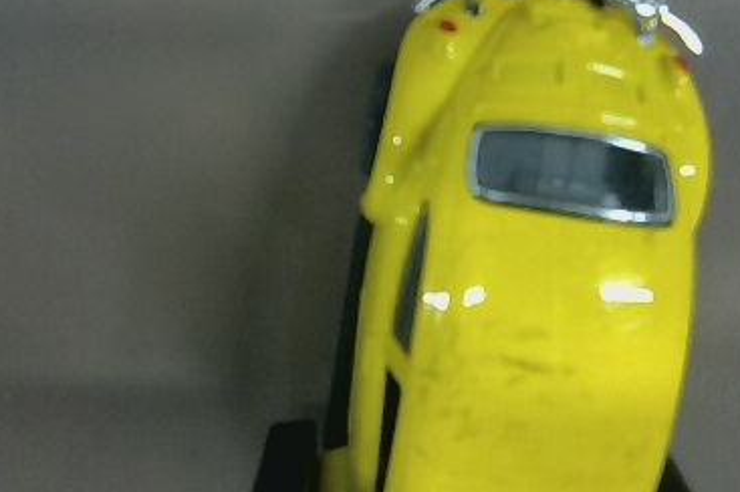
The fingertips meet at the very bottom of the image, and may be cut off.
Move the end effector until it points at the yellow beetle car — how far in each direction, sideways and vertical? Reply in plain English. 0.1 inches right and 1.5 inches up.
